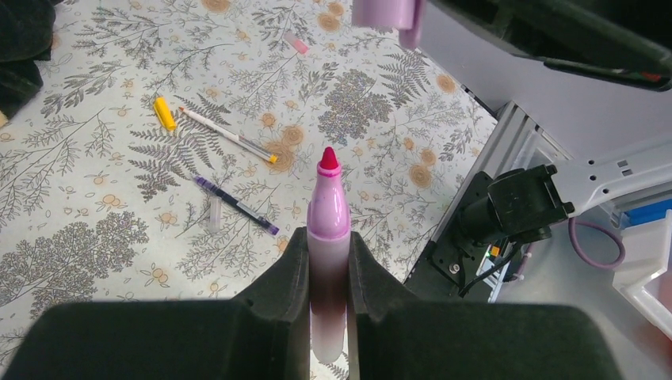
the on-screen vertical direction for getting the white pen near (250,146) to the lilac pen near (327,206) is down
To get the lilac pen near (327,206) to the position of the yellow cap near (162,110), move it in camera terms 20.8 centimetres left, 10.4 centimetres up and 30.2 centimetres forward.
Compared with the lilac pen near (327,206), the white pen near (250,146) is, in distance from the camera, farther.
